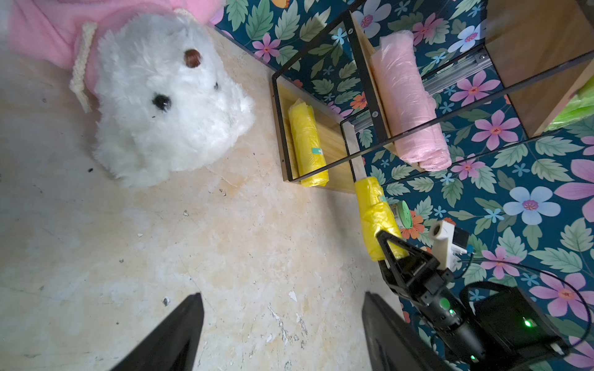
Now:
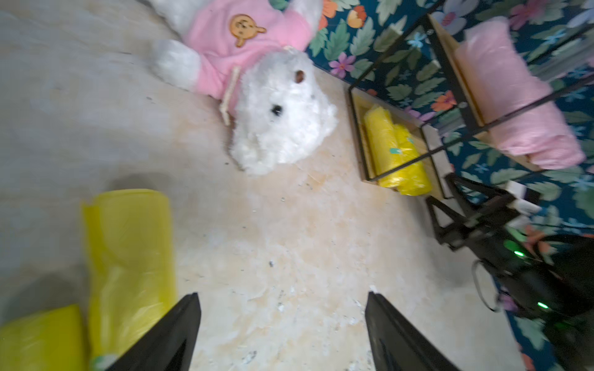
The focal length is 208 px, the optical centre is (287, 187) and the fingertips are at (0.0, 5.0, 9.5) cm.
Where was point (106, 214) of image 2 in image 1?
out of view
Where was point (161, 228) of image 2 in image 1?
out of view
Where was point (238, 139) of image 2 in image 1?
[105, 136]
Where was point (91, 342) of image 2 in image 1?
out of view
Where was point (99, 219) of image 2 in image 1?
out of view
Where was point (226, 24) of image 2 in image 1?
out of view
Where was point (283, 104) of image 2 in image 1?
[170, 93]
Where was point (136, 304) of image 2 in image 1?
out of view
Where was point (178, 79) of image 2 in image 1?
out of view
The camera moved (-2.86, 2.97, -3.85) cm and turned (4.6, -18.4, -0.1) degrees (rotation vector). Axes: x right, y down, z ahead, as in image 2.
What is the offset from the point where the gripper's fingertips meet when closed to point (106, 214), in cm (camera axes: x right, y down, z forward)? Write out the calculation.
Same point in image 1: out of view, so can't triangulate
Depth ≈ 15.0 cm
Right of the camera = (x - centre x) · depth / focal length = (106 - 287) · 15.0 / 208 = -13.1 cm
Down from the camera = (y - centre y) · depth / focal length = (214 - 187) · 15.0 / 208 = 1.9 cm
From the fingertips = (right, down, depth) - fingertips = (-13.1, 1.9, 15.0) - (0.0, 5.0, 9.5) = (-13.1, -3.1, 5.5) cm
Between the fingers? no
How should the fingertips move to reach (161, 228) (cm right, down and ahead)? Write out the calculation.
Same point in image 1: out of view, so can't triangulate
Depth ≈ 17.4 cm
Right of the camera ≈ -10.5 cm
Down from the camera ≈ 3.2 cm
From the fingertips = (right, down, depth) - fingertips = (-10.5, 3.2, 17.4) - (0.0, 5.0, 9.5) = (-10.5, -1.8, 7.9) cm
Between the fingers? no
